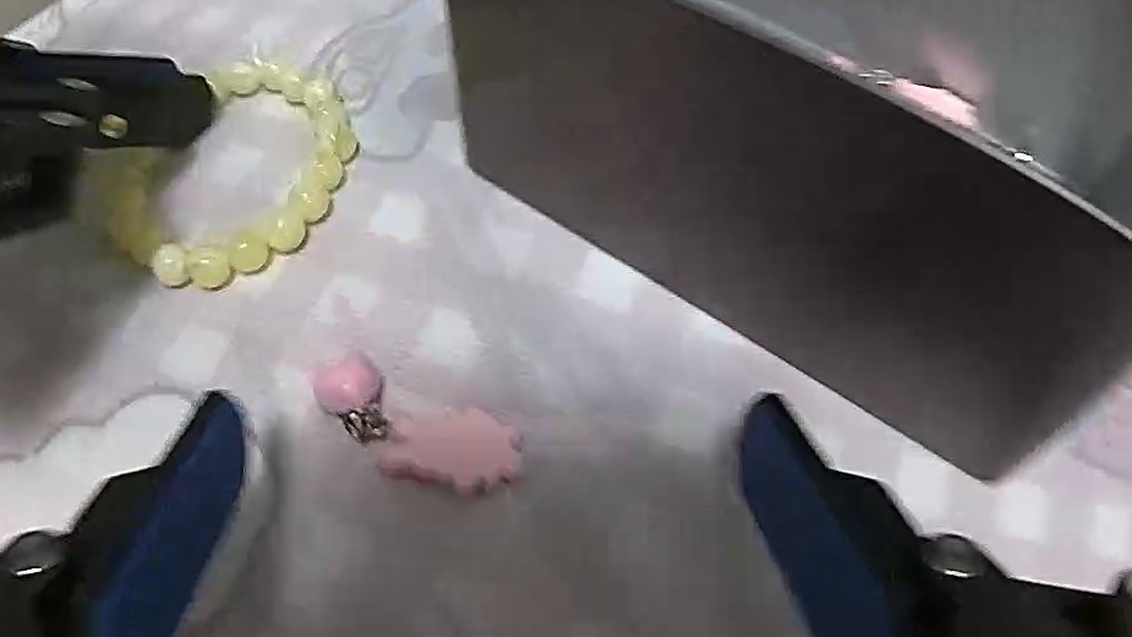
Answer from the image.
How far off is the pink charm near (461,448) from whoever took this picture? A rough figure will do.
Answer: 13 centimeters
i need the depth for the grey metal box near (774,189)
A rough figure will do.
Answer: 11 centimeters
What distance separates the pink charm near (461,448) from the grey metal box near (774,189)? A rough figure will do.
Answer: 7 centimeters
